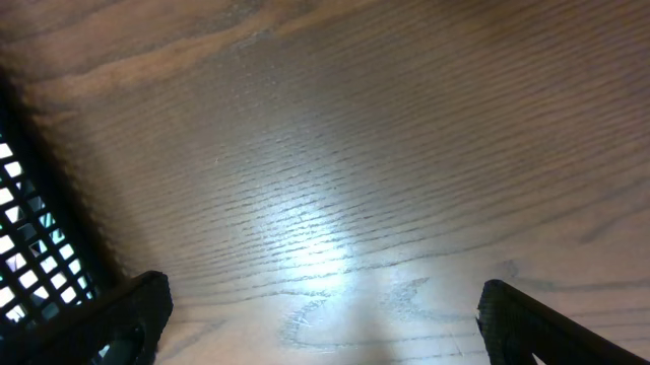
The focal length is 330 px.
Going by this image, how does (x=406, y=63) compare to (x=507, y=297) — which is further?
(x=406, y=63)

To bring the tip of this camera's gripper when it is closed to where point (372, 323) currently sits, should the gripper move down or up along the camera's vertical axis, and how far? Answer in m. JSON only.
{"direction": "down", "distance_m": 0.074}

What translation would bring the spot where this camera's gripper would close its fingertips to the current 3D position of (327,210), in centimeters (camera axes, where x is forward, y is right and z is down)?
(12.5, 0.4, -1.5)

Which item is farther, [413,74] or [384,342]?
[384,342]

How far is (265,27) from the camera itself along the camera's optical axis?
0.603ft

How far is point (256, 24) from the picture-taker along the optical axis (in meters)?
0.184

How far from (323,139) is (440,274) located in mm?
125

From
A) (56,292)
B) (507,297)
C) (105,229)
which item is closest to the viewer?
(507,297)

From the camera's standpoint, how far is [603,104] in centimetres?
18.2

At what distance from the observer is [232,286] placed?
0.820 ft

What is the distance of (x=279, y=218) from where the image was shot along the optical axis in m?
0.226

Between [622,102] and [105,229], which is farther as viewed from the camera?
[105,229]

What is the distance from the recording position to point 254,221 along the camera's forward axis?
0.749ft

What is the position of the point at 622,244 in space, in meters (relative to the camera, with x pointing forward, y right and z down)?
(0.210, 0.193, 0.041)

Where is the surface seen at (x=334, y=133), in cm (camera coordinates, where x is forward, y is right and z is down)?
(20.1, 0.8, -2.9)

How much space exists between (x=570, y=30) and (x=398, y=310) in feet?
0.668

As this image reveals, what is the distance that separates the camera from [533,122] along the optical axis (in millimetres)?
188

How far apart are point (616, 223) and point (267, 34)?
243 millimetres

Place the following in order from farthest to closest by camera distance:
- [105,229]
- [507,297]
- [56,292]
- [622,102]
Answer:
[105,229] → [56,292] → [622,102] → [507,297]

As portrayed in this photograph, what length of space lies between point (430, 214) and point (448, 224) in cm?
1.4

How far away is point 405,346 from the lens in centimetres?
25.6

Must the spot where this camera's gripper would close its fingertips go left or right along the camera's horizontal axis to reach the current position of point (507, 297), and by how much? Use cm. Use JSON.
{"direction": "right", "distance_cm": 4.6}

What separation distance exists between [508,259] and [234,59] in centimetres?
21.8

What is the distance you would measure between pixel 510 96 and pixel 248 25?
6.02 inches

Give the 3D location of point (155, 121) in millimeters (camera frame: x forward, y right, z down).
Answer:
(209, -106, -38)

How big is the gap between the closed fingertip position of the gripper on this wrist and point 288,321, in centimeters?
18.1

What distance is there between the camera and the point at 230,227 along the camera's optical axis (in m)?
0.232
